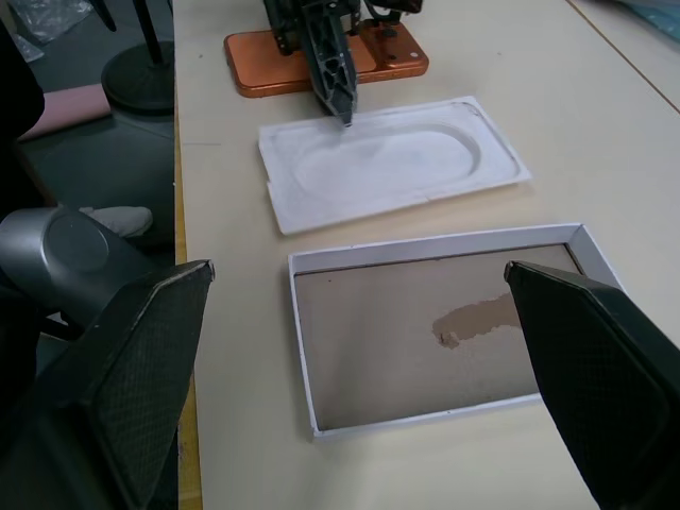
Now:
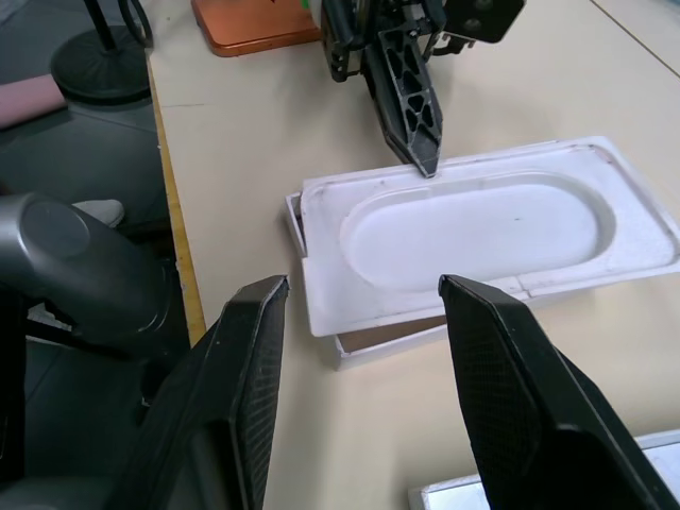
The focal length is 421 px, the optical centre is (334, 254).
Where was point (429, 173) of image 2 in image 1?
moved
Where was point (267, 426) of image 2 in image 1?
on the gripper
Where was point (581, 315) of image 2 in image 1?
hidden
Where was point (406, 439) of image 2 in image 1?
out of view
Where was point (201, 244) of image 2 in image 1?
hidden
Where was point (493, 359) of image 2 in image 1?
on the gripper
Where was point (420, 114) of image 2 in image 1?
moved
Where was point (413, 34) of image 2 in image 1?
moved
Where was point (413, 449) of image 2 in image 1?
out of view
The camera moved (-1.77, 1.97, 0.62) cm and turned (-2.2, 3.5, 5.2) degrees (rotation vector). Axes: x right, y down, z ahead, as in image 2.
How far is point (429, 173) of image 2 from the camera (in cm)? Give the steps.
Same point in image 1: it moved, so can't triangulate
Depth by eye ~ 19.7 cm
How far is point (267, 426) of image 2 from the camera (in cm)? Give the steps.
Same point in image 1: it moves with the camera, so can't triangulate
Depth by eye ~ 7.5 cm
